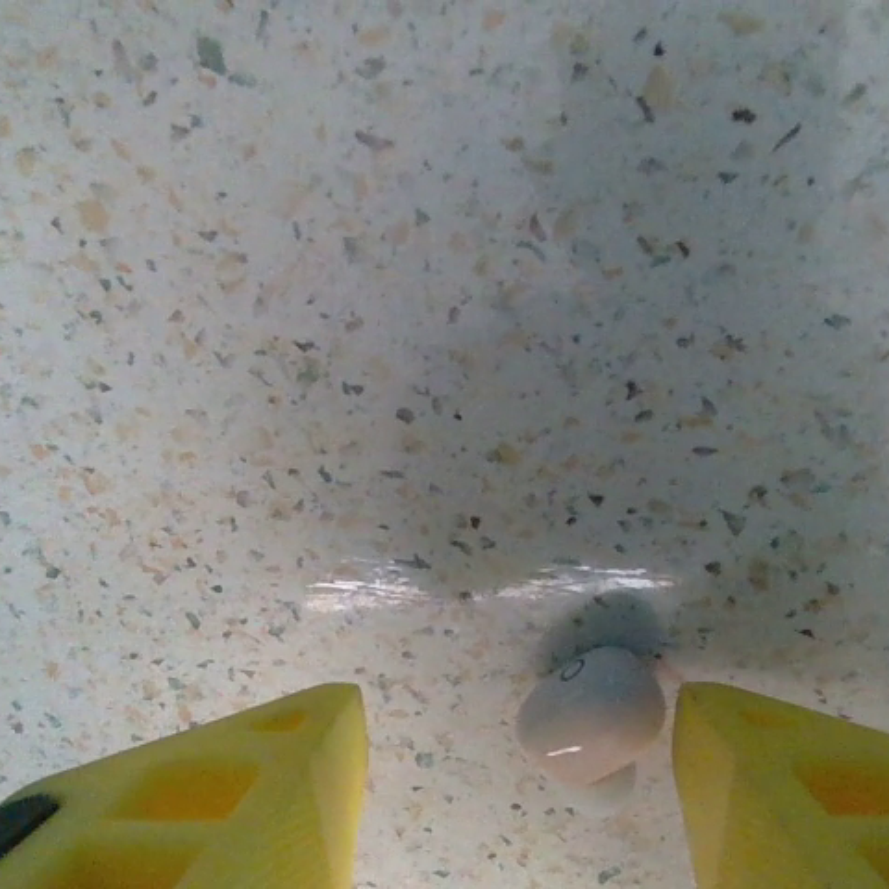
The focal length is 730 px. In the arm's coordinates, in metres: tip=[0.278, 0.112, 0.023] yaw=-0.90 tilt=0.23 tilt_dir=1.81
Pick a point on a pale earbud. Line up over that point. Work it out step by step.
Pale earbud: pixel (593, 712)
Where the gripper would land: (526, 696)
Offset right in the picture ≈ 0.010 m
Offset up in the picture ≈ 0.001 m
Picture right, in the arm's axes = (cos(yaw), sin(yaw)) = (cos(-0.90), sin(-0.90)) = (0.622, -0.783)
Picture up, in the arm's axes = (-sin(yaw), cos(yaw)) = (0.783, 0.622)
Move = offset right × picture right + offset up × picture up = 0.010 × (0.622, -0.783) + 0.001 × (0.783, 0.622) = (0.007, -0.007) m
New position = tip + move = (0.278, 0.112) + (0.007, -0.007) = (0.285, 0.105) m
Length of the move = √(0.007² + (-0.007)²) = 0.010 m
Already lined up (within 0.02 m)? 0.010 < 0.02, so yes
